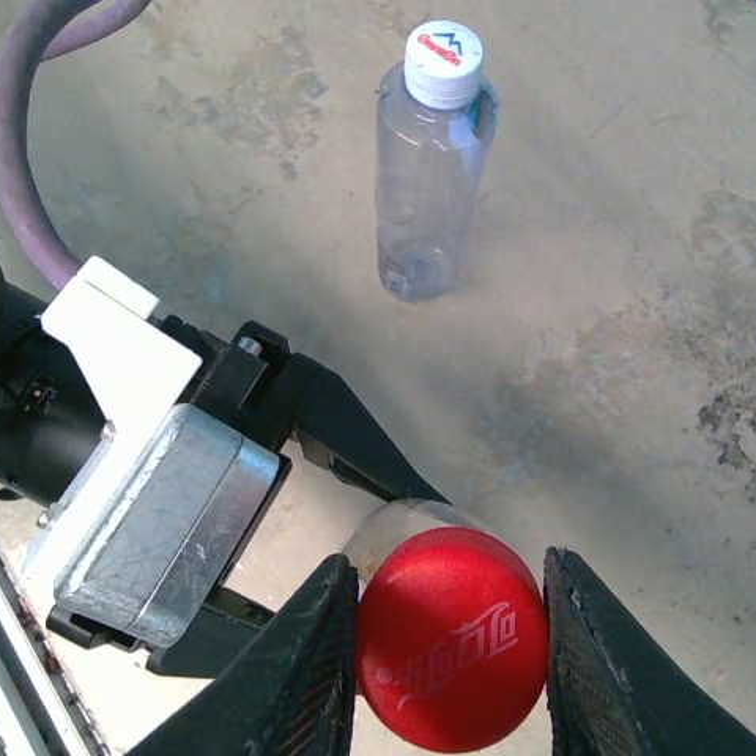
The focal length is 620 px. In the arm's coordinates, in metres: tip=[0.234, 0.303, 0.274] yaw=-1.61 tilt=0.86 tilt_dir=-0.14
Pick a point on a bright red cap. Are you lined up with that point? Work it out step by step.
Bright red cap: pixel (451, 638)
Going straight down, the gripper lands at: (452, 584)
Gap right in the image ≈ -0.001 m
Gap up in the image ≈ -0.008 m
Image right, in the arm's axes = (cos(yaw), sin(yaw)) = (cos(-1.61), sin(-1.61)) = (-0.039, -0.999)
Image up, in the arm's axes = (-sin(yaw), cos(yaw)) = (0.999, -0.039)
Move = gap right · image right + gap up · image up = -0.001 · (-0.039, -0.999) + (-0.008) · (0.999, -0.039) = (-0.008, 0.001) m
New position = tip + move = (0.234, 0.303) + (-0.008, 0.001) = (0.226, 0.304) m
Length of the move = √((-0.008)² + 0.001²) = 0.008 m
Lined up (within 0.02 m)? 0.008 < 0.02, so yes
